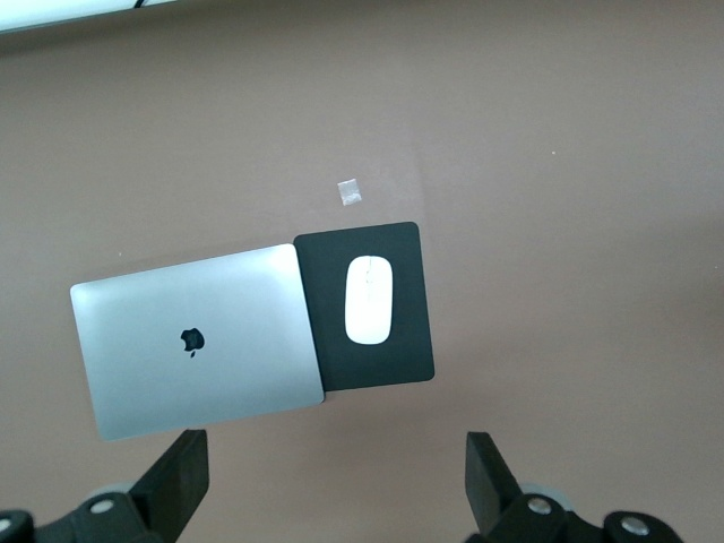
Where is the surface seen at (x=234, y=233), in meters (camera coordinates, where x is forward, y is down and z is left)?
(0.571, -0.056, 0.170)

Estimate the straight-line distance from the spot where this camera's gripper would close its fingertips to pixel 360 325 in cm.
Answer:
39.6

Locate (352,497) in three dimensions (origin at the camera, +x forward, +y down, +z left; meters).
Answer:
(0.577, 0.292, 0.017)

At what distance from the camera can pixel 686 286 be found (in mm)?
556

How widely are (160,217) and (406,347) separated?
1.196ft

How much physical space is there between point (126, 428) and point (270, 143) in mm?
422

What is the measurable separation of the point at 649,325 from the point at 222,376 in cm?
55.4

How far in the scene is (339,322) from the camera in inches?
22.37

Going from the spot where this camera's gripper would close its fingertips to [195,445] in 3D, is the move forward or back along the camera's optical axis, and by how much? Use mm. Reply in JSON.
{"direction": "back", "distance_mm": 24}

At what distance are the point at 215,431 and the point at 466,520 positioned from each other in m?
0.35

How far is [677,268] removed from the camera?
0.56m

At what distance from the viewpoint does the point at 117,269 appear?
1.891 ft

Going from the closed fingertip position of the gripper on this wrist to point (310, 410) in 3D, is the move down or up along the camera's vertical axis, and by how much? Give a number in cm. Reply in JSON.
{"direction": "down", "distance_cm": 11.3}

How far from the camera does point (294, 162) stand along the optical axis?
1.853 feet

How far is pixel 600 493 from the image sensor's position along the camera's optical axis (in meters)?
0.57

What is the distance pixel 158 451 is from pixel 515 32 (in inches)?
28.24

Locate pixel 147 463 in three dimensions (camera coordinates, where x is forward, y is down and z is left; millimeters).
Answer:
(583, 251, 292)

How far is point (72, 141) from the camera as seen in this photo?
573mm

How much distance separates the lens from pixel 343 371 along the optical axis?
0.57 metres

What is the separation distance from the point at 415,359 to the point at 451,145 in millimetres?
278

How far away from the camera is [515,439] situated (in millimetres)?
568

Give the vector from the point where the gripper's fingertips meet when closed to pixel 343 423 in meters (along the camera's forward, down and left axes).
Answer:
(0.410, 0.131, 0.019)
